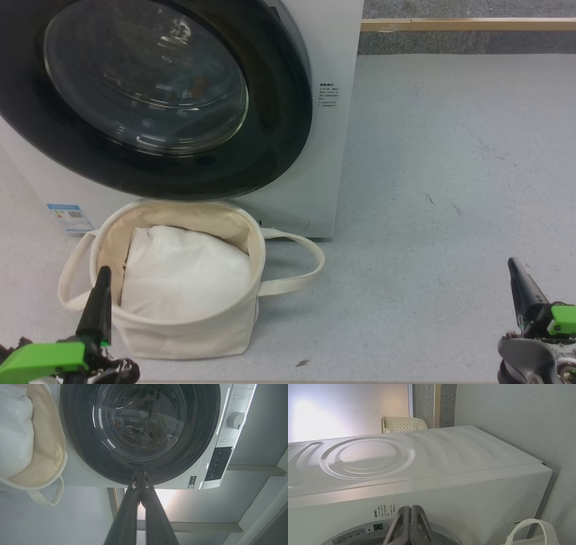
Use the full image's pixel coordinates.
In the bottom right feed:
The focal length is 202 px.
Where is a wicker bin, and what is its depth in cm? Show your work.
Position in the image: (401, 424)
Edges: (380, 424), (426, 424)
Apparent span = 426 - 380 = 46 px
Real span ≈ 24.1 cm
Depth = focal length * real span / apparent span = 202 * 24.1 / 46 = 105.8 cm
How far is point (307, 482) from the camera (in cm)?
46.0
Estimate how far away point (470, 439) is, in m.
0.719
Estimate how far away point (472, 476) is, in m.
0.492
